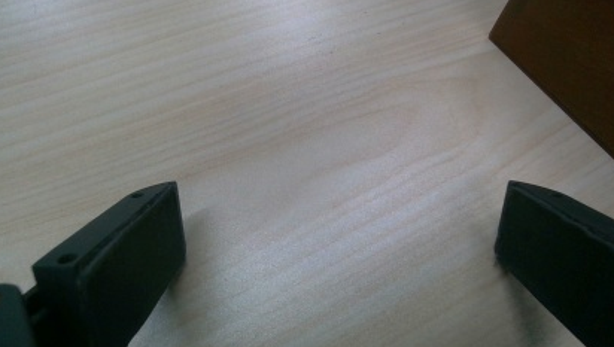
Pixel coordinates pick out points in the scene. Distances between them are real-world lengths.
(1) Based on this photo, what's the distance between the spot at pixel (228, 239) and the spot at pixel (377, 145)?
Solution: About 60mm.
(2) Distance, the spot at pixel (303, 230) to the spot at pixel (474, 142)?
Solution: About 70mm.
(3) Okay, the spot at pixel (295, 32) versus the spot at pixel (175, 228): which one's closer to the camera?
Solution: The spot at pixel (175, 228).
